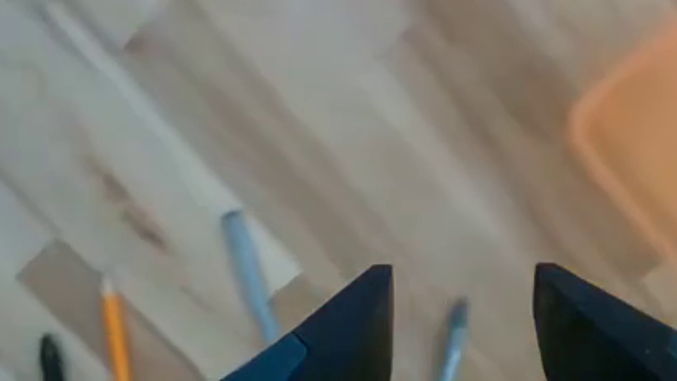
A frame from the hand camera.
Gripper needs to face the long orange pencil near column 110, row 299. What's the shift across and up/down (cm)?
left by 18.1, down by 10.1
